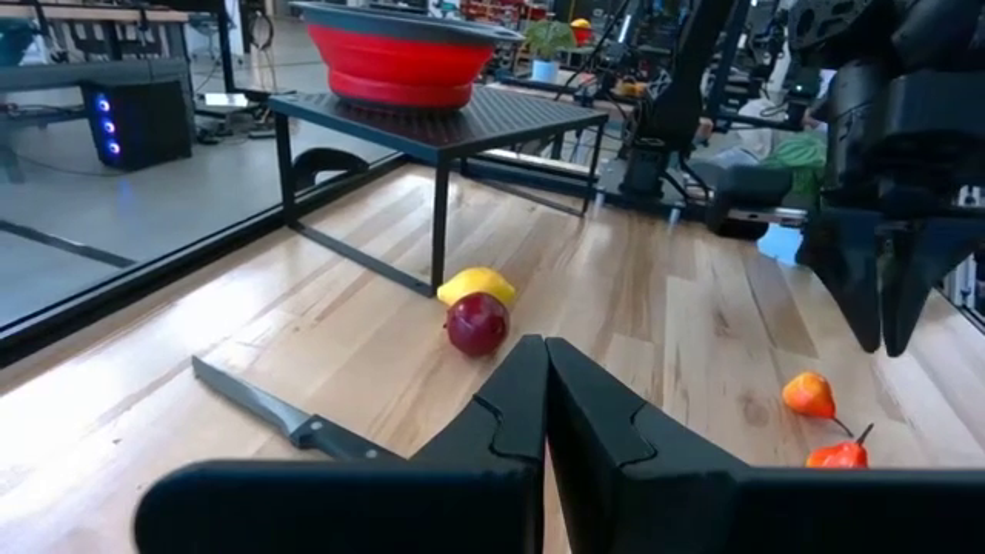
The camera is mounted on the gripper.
(1) What's the spatial distance between the red bowl seen at [405, 59] and the knife seen at [310, 430]? Report lengths in cm. Just the number.
Solution: 30.8
(2) Jaw opening for the red fruit seen at [477, 323]? Report lengths in cm. Just the number.
Solution: 4.8
(3) camera to the red bowl seen at [405, 59] distance pls
Report lengths in cm. Just the number.
Solution: 42.3
